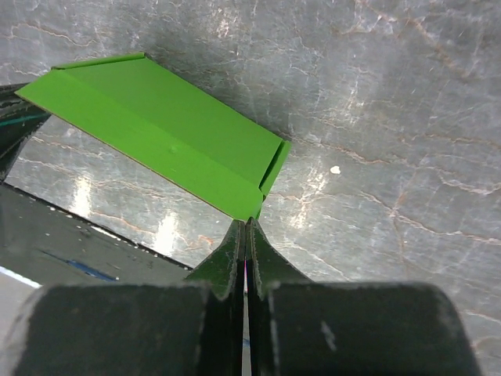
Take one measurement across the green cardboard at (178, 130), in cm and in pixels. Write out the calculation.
Real size ~ 12.5 cm
Endpoints: (64, 65), (271, 183)
Apparent size = sqrt((271 - 64)**2 + (183 - 65)**2) = 238 px
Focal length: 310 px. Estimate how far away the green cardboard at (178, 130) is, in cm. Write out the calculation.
Depth = focal length * real size / apparent size = 310 * 12.5 / 238 = 16.3 cm
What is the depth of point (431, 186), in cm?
21.9
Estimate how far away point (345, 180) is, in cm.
23.0
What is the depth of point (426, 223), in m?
0.23
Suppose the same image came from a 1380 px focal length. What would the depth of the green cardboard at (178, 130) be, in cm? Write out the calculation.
Depth = focal length * real size / apparent size = 1380 * 12.5 / 238 = 72.5 cm
